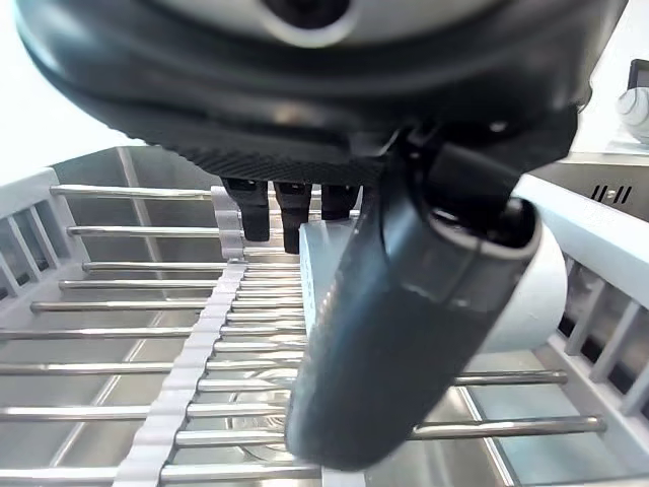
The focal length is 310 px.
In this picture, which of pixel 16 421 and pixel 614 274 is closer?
pixel 16 421

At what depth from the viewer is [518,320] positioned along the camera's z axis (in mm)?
139

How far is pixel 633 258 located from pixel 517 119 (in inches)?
4.57

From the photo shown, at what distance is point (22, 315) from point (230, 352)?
159 millimetres

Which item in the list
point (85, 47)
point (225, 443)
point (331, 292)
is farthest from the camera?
point (225, 443)

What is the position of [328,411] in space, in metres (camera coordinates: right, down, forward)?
(-0.002, 0.037, 0.073)

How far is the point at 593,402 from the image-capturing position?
13.1 centimetres

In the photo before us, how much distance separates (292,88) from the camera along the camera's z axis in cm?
4.6

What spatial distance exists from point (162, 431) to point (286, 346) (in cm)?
5.0

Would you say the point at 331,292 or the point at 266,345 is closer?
the point at 331,292

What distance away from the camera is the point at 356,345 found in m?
0.06

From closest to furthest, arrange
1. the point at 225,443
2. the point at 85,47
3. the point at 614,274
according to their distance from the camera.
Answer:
the point at 85,47
the point at 225,443
the point at 614,274

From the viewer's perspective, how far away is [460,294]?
0.05 metres

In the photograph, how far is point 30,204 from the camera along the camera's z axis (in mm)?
209

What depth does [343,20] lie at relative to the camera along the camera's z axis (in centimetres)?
4.0

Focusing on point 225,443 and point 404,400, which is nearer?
point 404,400

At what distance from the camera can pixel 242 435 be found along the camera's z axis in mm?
95

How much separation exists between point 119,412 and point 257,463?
0.182ft

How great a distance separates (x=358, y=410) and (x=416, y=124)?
62 millimetres

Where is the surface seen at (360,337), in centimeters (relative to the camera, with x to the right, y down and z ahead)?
(0.4, 1.6, 6.1)

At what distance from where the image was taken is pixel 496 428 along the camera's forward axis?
110 mm

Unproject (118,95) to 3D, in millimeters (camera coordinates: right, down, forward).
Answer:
(-34, -24, 47)
